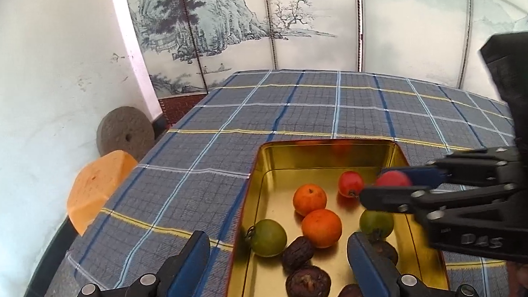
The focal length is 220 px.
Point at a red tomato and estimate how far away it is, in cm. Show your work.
Position in the image: (350, 184)
Edges: (341, 195), (358, 173)
Apparent size = √((358 − 341)² + (195 − 173)²) = 28 px
Actual size ≈ 3.3 cm
Distance = focal length × actual size ÷ apparent size = 220 × 3.3 ÷ 28 = 25.9 cm
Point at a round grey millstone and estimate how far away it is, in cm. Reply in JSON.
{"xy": [125, 139], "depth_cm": 127.9}
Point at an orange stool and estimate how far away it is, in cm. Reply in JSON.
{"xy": [98, 190], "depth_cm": 58.0}
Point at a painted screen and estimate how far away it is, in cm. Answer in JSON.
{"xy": [240, 7], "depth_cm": 94.1}
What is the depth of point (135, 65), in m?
1.300
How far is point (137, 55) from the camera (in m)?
1.248
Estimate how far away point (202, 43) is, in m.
1.134
